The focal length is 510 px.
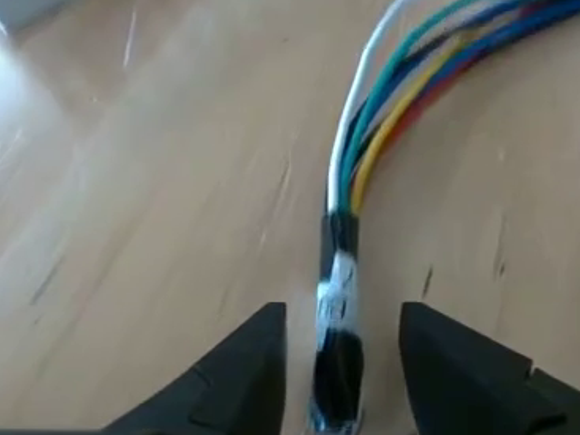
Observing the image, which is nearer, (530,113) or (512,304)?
(512,304)

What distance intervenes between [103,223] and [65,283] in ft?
0.061

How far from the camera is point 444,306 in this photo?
0.122 m

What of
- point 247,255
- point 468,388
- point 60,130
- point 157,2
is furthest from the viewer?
point 157,2

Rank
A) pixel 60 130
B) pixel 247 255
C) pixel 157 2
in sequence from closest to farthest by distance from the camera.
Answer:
1. pixel 247 255
2. pixel 60 130
3. pixel 157 2

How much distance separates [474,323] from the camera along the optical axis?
119 millimetres

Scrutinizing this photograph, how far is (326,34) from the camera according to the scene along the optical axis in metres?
0.169

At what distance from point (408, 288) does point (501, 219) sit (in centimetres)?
3.2

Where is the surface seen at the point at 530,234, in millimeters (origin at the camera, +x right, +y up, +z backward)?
(61, -4, -130)

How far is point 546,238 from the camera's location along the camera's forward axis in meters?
0.129

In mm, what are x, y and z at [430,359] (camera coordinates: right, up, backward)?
(24, -24, -86)

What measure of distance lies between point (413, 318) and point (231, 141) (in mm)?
79

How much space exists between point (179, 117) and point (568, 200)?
11.1 centimetres

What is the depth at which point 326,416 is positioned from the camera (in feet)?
0.353

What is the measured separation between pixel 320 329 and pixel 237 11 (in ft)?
0.379

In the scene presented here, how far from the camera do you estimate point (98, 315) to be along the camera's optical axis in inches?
4.95

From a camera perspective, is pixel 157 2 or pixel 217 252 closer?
pixel 217 252

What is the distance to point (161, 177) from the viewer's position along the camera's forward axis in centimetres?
14.5

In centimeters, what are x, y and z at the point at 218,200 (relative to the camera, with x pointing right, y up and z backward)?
(-1.9, 0.5, -14.0)

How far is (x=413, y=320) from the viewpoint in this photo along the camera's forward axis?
95 mm

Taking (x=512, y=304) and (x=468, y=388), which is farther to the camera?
(x=512, y=304)

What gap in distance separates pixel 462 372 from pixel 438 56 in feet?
0.369

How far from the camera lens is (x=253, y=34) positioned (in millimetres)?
171
